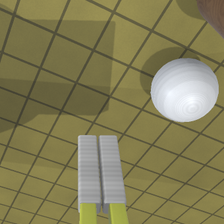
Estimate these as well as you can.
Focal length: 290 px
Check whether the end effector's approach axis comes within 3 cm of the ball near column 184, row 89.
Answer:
No.
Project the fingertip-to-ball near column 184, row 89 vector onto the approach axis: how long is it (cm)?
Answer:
About 4.5 cm.
